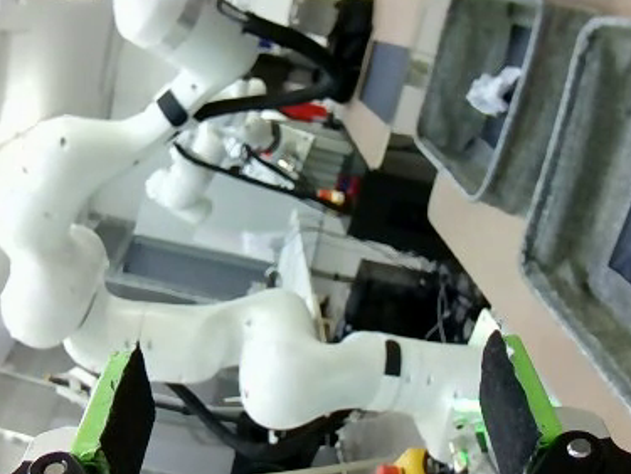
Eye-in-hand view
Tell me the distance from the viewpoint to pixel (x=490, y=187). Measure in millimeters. 580 millimeters
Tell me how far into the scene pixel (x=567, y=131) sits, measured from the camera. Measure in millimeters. 473 millimeters
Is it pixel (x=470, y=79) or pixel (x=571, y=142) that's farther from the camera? pixel (x=470, y=79)
